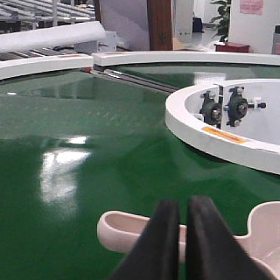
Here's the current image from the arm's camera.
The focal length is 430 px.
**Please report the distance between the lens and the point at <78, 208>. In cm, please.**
52.4 cm

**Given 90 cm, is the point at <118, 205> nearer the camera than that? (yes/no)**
yes

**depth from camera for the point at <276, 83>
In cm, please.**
112.6 cm

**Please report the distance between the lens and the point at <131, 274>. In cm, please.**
8.6 cm

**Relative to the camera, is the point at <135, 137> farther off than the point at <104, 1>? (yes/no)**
no

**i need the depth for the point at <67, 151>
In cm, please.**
69.9 cm

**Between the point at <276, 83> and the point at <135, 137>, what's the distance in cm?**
54.2 cm

